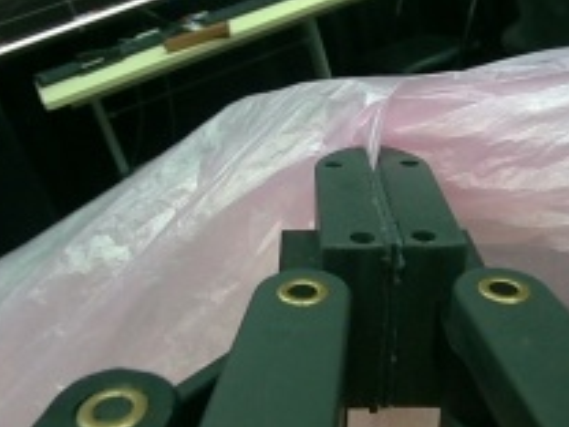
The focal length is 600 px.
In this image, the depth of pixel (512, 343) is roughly 0.064 metres.
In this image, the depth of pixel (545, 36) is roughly 1.357 metres.
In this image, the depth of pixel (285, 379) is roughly 0.061 metres.
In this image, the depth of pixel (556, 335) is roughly 0.064 metres.
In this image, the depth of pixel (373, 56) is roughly 2.120 metres.
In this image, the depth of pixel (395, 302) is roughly 0.084 metres.
